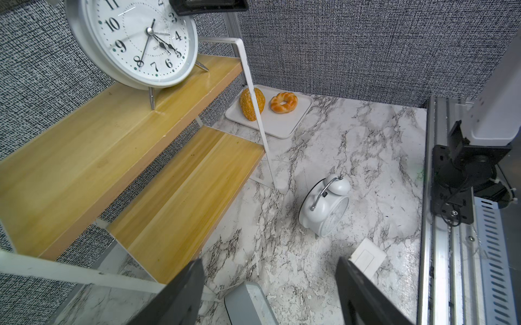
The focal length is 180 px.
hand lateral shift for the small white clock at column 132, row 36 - Left 13.7 cm.
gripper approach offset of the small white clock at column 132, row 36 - 16.0 cm.
